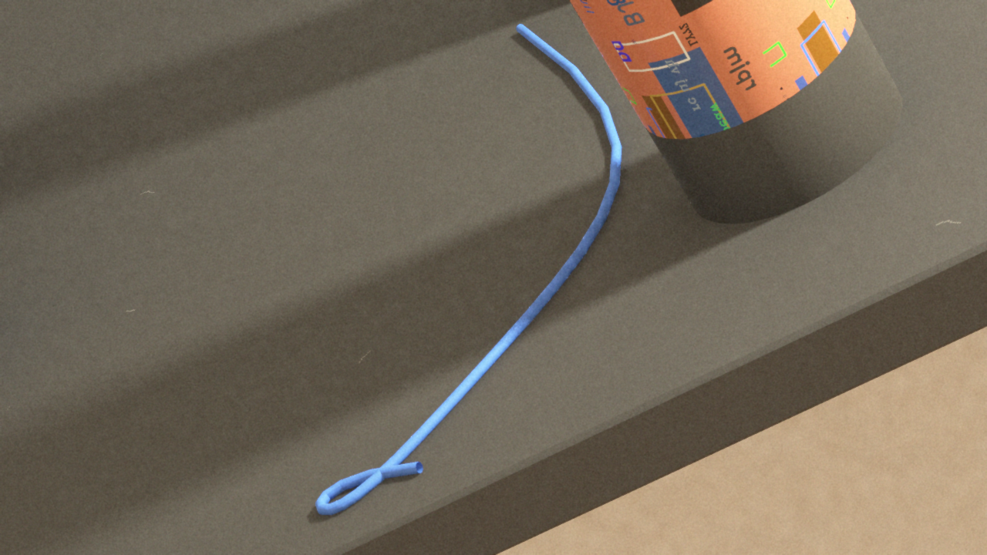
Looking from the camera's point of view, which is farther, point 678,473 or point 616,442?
point 678,473

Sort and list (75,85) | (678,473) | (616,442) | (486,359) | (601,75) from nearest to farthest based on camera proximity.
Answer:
1. (616,442)
2. (486,359)
3. (601,75)
4. (75,85)
5. (678,473)

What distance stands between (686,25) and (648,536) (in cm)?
102.4

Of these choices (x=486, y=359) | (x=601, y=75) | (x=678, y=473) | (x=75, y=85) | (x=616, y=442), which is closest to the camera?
(x=616, y=442)

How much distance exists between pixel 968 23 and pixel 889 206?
115 mm

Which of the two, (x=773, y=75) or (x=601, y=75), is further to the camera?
(x=601, y=75)

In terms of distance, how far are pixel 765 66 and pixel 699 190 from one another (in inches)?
2.45

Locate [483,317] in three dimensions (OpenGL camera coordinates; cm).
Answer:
(-0.4, -1.5, -114.7)

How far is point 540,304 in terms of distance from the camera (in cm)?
112.6

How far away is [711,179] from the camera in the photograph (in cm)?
109.4

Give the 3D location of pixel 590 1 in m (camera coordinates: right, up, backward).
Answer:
(0.034, 0.098, -1.065)

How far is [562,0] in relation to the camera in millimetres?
1358

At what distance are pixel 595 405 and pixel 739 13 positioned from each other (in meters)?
0.146

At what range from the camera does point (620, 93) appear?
1.246 m

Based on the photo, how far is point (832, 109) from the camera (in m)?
1.078

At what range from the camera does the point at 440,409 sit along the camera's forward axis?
1.097 meters

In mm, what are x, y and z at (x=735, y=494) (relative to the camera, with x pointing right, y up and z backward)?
(163, -146, -2027)

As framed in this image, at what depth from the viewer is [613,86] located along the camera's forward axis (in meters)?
1.255

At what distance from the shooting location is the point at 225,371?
1227 mm

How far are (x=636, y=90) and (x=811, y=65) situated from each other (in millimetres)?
64

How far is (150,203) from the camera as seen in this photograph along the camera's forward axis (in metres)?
1.418

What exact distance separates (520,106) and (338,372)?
0.174 meters

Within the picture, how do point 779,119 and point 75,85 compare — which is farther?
point 75,85
